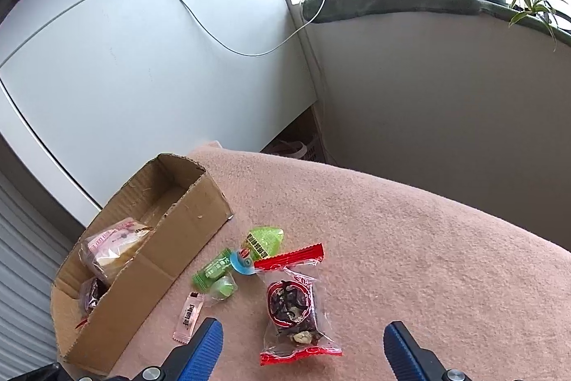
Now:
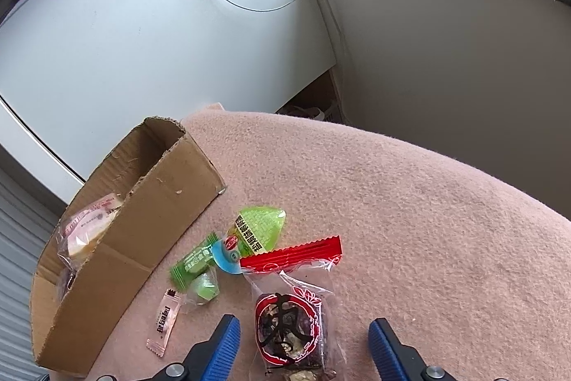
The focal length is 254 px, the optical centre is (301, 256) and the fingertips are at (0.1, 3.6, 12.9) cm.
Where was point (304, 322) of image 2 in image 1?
[301, 298]
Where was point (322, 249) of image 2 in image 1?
[310, 253]
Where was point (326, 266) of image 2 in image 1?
[314, 263]
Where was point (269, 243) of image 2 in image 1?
[272, 252]
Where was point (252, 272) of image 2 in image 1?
[262, 271]
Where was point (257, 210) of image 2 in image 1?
[262, 229]
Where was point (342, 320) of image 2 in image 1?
[327, 301]
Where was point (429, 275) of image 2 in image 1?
[386, 267]
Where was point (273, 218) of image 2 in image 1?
[275, 235]
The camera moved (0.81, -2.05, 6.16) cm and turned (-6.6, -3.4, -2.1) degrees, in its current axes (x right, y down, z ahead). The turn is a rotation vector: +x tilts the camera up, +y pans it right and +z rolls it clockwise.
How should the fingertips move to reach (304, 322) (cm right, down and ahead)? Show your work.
Match in image 1: (301, 298)
Lens distortion: small
With the camera's turn undone = (301, 298) rotated by (6.6, 3.4, 2.1) degrees = (315, 269)
Disparity in y = 269 - 322 = -53 px
Pixels from centre = 269 - 256 = 13 px
Depth = (focal length * move down - pixels from centre * move ahead) / disparity = (254 * (-2.05) - 13 * 6.16) / (-53) = (-520.7 - 80.08) / (-53) = -600.78 / (-53) = 11.3 cm
Right of the camera = (x - centre x) * depth / focal length = (304 - 301) * 11.3 / 254 = 0.1 cm
Down from the camera = (y - centre y) * depth / focal length = (322 - 256) * 11.3 / 254 = 2.9 cm
From the fingertips = (right, down, depth) - fingertips = (0.1, 2.9, 11.3) - (0.1, 3.6, 12.9) = (0.0, -0.7, -1.6) cm
If I closed now, would that point be between the fingertips? maybe
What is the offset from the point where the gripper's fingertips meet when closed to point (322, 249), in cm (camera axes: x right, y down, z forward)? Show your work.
Match in image 1: (310, 253)
Lens distortion: small
With the camera's turn undone = (310, 253) rotated by (6.6, 3.4, 2.1) degrees = (326, 224)
Disparity in y = 224 - 249 = -25 px
Pixels from centre = 224 - 256 = -32 px
Depth = (focal length * move down - pixels from centre * move ahead) / disparity = (254 * (-2.05) - (-32) * 6.16) / (-25) = (-520.7 - (-197.12)) / (-25) = -323.58 / (-25) = 12.9 cm
Right of the camera = (x - centre x) * depth / focal length = (322 - 301) * 12.9 / 254 = 1.1 cm
Down from the camera = (y - centre y) * depth / focal length = (249 - 256) * 12.9 / 254 = -0.4 cm
From the fingertips = (right, down, depth) - fingertips = (1.1, -0.4, 12.9) - (0.1, 3.6, 12.9) = (1.0, -4.0, 0.0) cm
If I closed now, would that point be between the fingertips? no
